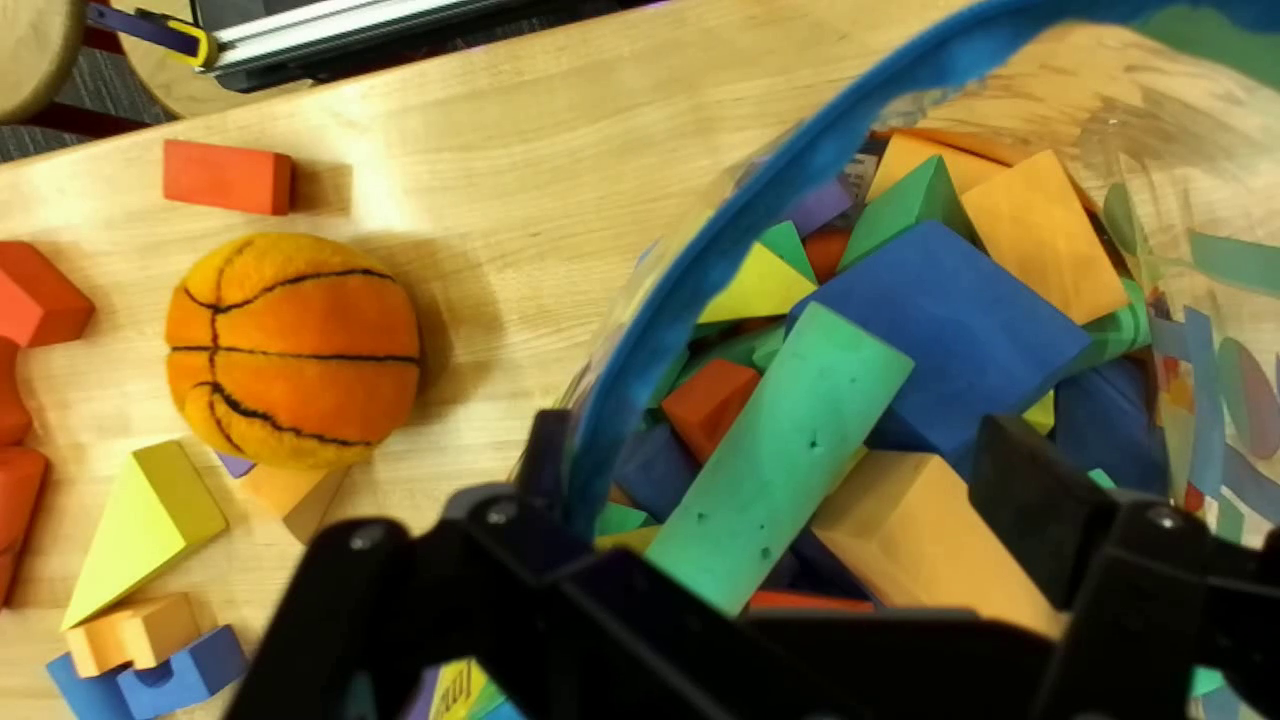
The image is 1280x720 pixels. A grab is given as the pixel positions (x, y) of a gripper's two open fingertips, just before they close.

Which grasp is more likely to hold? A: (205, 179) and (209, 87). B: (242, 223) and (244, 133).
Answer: B

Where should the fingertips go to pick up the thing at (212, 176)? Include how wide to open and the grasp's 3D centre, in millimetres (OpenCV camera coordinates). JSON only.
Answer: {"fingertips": [[254, 226], [257, 135]], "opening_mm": 57, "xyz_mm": [-243, -113, 463]}

